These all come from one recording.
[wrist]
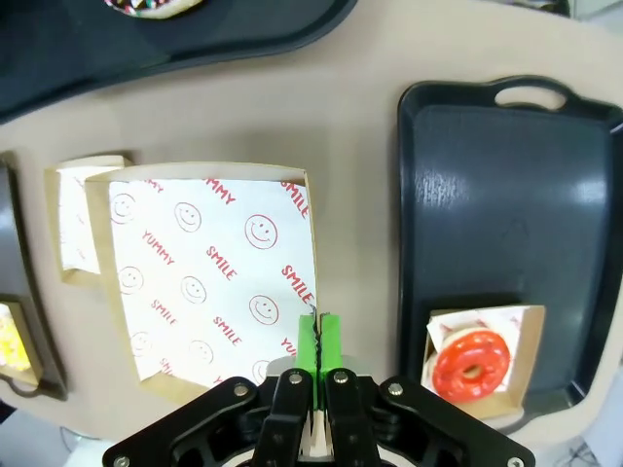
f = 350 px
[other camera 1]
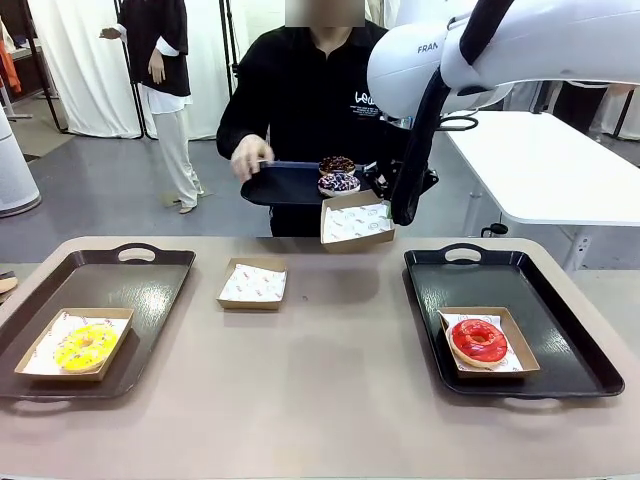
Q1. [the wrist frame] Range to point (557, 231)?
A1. 321mm

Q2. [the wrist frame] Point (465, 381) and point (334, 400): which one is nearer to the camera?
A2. point (334, 400)

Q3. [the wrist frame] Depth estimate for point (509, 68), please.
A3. 289mm

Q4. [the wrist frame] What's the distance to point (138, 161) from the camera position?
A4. 344mm

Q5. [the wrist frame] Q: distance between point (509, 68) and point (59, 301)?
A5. 620mm

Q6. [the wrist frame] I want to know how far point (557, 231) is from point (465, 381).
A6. 192mm

